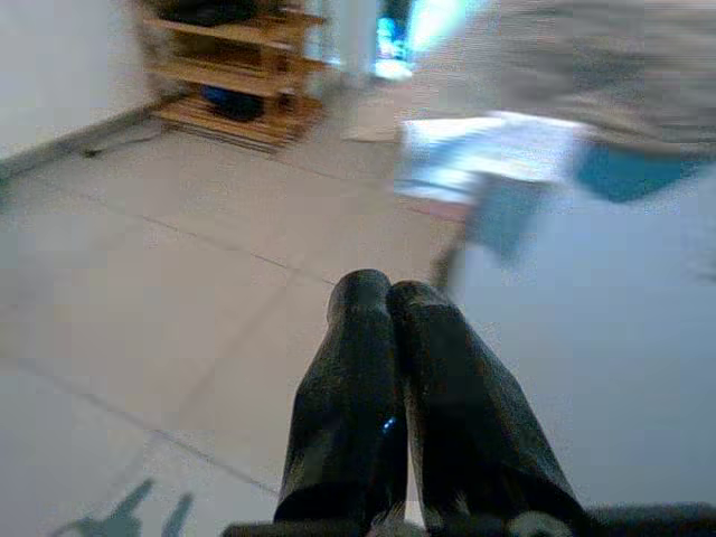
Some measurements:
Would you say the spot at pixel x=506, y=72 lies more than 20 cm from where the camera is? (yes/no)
Yes.
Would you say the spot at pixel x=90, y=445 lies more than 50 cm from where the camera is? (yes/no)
Yes.
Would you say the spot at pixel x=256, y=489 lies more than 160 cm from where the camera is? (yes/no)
No.
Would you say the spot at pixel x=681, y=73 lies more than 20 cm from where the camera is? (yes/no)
Yes.
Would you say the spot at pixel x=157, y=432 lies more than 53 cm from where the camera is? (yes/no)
Yes.
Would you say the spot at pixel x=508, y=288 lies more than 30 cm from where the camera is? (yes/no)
Yes.
